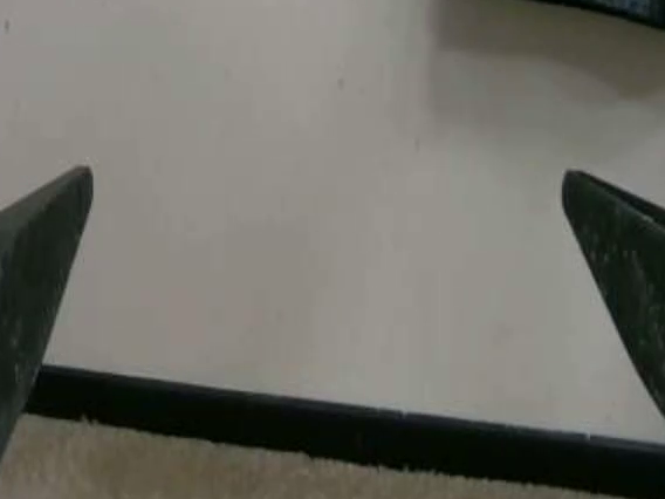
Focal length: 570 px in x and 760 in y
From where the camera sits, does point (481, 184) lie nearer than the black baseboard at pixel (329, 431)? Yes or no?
Yes
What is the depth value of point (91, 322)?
63.4 centimetres
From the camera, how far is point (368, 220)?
58.5 centimetres
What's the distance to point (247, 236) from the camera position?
59.3 centimetres
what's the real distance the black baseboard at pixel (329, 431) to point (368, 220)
19.7 centimetres
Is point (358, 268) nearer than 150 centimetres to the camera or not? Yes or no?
Yes
